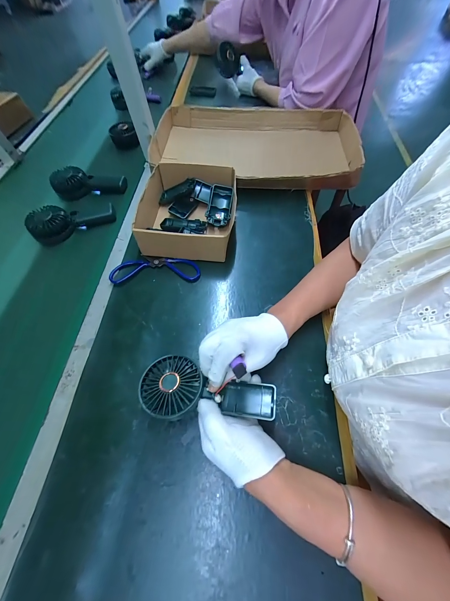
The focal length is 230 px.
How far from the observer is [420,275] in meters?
0.206

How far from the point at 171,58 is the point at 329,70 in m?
0.695

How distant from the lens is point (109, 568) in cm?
26.3

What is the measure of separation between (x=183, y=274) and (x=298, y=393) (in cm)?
29.0

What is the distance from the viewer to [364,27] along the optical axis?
23.79 inches

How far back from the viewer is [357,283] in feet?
0.879

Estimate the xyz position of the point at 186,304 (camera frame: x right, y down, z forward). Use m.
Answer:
(-0.070, 0.008, 0.429)

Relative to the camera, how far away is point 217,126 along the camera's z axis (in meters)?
0.705

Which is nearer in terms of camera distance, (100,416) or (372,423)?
(372,423)

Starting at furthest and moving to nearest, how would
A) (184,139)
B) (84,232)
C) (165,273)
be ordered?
(184,139), (84,232), (165,273)

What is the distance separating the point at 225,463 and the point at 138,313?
0.902 ft

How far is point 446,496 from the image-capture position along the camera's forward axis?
0.167 m

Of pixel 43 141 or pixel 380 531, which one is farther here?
pixel 43 141

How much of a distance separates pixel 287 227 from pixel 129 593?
1.959ft

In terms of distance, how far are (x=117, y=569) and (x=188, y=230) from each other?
49.5cm

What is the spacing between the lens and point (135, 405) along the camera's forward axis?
0.345 meters

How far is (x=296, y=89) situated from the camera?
68.9 cm

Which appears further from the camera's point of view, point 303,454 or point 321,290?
point 321,290

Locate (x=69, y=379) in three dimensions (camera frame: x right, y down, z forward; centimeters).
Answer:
(-24.4, 12.4, 36.9)

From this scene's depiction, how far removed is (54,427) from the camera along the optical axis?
0.336 m

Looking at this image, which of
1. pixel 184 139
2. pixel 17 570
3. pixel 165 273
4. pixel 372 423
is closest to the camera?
pixel 372 423

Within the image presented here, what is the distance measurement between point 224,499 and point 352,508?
0.147 meters

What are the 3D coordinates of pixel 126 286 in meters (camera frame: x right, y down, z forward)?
(-0.188, -0.028, 0.447)
